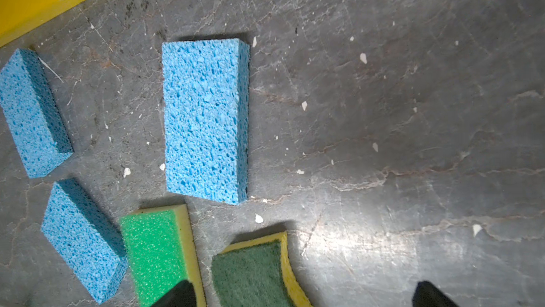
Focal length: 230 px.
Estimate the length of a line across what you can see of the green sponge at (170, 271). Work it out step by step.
Real size: about 6.8 cm
Edge pixels: (133, 279), (198, 266)
Size in pixels = sqrt((198 - 133)^2 + (279 - 266)^2) = 66 px
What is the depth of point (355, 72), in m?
0.155
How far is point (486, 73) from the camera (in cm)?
13.2
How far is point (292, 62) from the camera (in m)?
0.169
